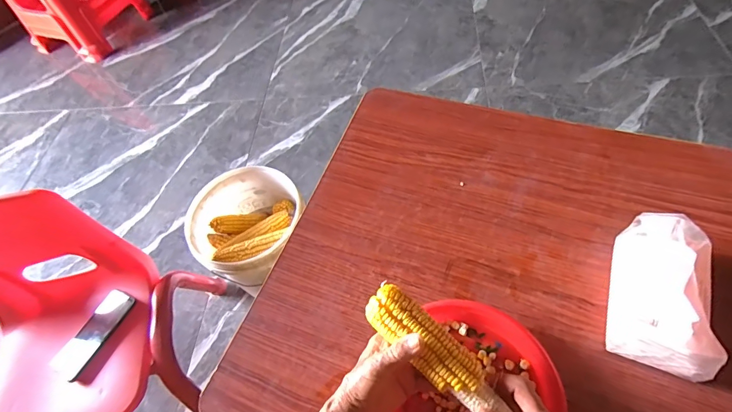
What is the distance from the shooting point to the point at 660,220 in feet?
1.50

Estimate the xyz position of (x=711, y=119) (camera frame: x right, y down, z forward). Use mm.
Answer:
(1082, -270, 1232)

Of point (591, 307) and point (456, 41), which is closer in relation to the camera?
point (591, 307)

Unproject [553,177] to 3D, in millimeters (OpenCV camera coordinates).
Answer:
(285, -43, 596)

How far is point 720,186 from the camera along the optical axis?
54.7 centimetres

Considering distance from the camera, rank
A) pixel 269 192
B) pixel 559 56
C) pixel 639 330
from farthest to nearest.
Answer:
1. pixel 559 56
2. pixel 269 192
3. pixel 639 330

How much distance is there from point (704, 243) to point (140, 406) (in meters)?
1.08

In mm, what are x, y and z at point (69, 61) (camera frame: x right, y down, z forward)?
(-1070, -520, 1415)

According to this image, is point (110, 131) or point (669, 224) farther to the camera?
point (110, 131)

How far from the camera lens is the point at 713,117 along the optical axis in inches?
48.65

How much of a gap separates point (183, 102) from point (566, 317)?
1.35 metres

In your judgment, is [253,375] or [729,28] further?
[729,28]

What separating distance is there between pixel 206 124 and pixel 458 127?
96.7 centimetres

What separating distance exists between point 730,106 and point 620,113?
1.142ft

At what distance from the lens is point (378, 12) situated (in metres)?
1.66

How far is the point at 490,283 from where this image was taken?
20.39 inches

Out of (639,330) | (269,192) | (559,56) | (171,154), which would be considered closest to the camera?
(639,330)

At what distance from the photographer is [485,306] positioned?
18.88 inches

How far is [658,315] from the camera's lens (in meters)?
0.41

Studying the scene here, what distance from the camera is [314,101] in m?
1.39

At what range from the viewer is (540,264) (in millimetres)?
524

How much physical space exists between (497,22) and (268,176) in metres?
1.19

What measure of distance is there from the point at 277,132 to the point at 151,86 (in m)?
0.52
